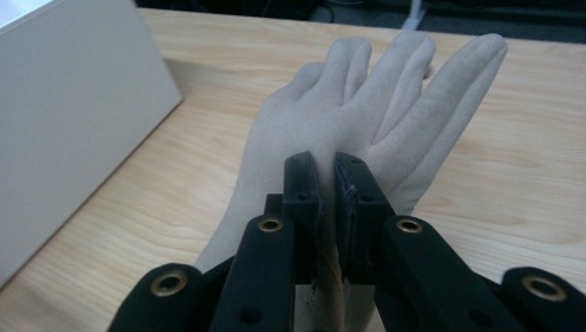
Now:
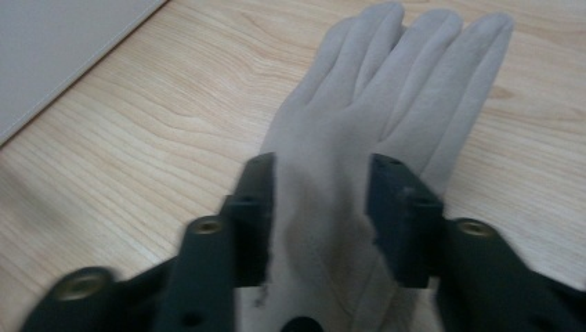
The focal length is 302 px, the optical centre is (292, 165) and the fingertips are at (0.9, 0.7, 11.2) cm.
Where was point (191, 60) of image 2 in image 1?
[177, 178]
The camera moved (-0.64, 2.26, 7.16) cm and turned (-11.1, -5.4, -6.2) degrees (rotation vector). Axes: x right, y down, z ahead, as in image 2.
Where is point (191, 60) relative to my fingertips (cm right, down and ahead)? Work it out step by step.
In image 1: (177, 178)
Lens distortion: small
Without the rotation = (177, 178) rotated by (11.1, 5.4, 6.2) degrees = (210, 109)
Disparity in y = 109 − 60 = 49 px
Pixels from centre = 109 − 165 = -56 px
Depth = (focal length × move down − pixels from centre × move ahead) / disparity = (302 × 2.26 − (-56) × 7.16) / 49 = (682.52 − (-400.96)) / 49 = 1083.48 / 49 = 22.1 cm
Right of the camera = (x − centre x) × depth / focal length = (191 − 292) × 22.1 / 302 = -7.4 cm
Down from the camera = (y − centre y) × depth / focal length = (60 − 165) × 22.1 / 302 = -7.7 cm
Offset = (right, down, depth) − fingertips = (-7.4, -7.7, 22.1) − (0.9, 0.7, 11.2) = (-8.3, -8.4, 10.9) cm
Would closing now pinch that exact spot? no
